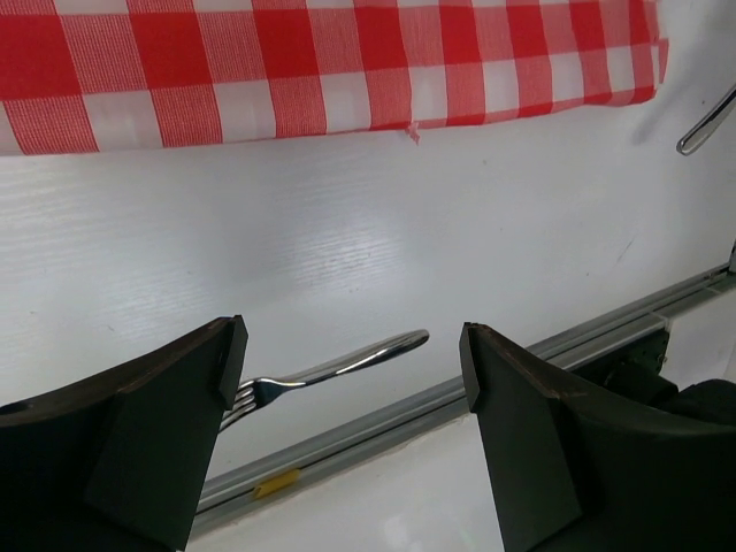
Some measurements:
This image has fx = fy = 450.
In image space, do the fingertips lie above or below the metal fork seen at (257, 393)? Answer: Above.
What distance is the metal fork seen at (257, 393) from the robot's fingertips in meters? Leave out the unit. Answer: 0.203
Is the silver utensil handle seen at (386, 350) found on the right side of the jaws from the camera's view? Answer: Yes.
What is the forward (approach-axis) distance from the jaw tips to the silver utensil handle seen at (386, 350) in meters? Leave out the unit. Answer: 0.108
